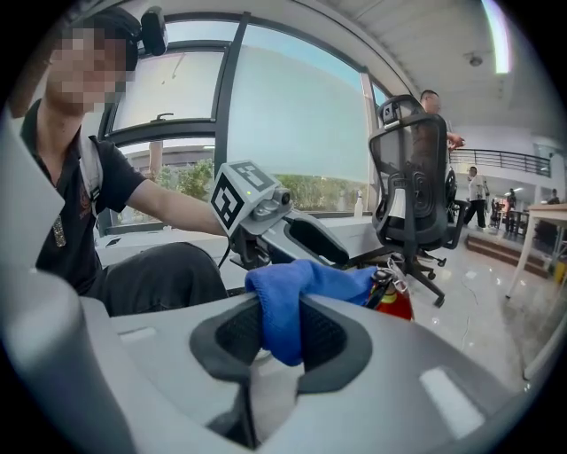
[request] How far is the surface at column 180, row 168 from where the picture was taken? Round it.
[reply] ~72 centimetres
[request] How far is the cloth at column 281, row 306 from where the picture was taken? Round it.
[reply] ~8 centimetres
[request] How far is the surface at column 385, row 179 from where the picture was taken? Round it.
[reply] ~70 centimetres
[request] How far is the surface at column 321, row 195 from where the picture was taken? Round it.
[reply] ~123 centimetres
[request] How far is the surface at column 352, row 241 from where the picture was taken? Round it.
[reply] ~99 centimetres
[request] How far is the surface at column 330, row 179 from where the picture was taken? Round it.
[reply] ~123 centimetres
